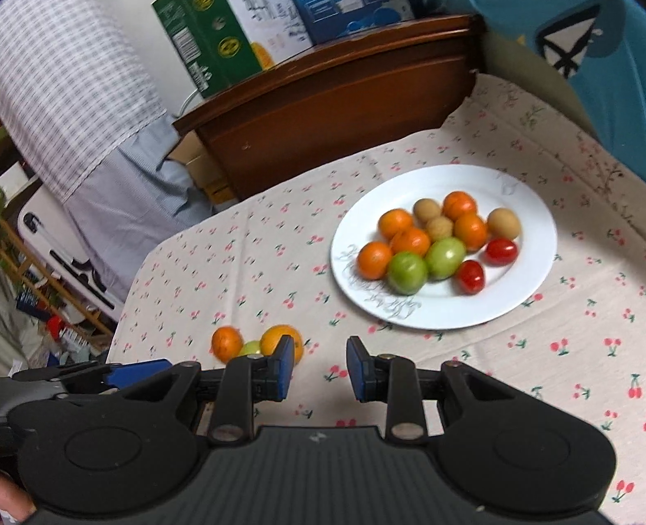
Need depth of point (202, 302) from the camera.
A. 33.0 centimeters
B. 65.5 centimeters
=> A.
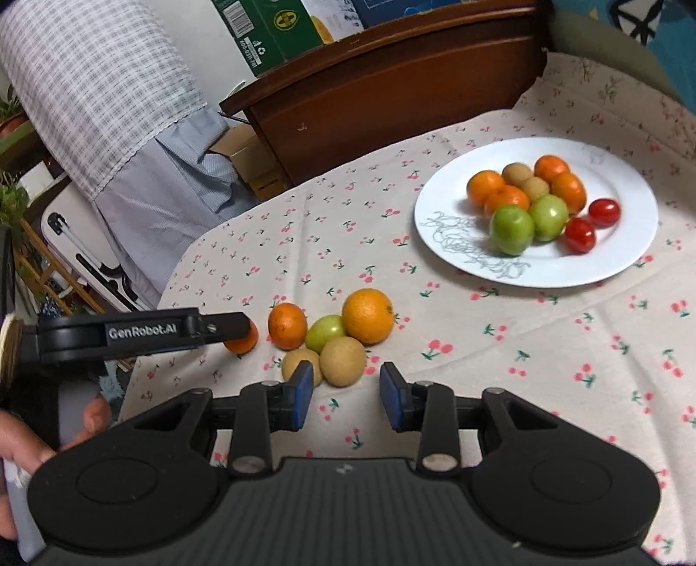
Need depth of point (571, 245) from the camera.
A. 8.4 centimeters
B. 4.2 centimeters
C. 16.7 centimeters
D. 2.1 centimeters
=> C.
